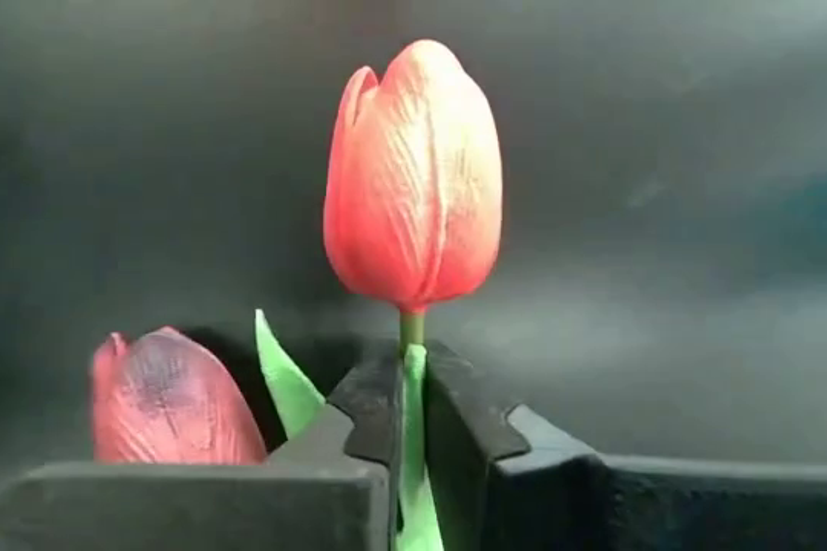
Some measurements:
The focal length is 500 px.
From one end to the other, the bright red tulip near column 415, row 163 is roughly 5.0 centimetres.
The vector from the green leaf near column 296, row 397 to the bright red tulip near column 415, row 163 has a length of 6.3 centimetres.
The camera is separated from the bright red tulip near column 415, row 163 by 8.7 centimetres.
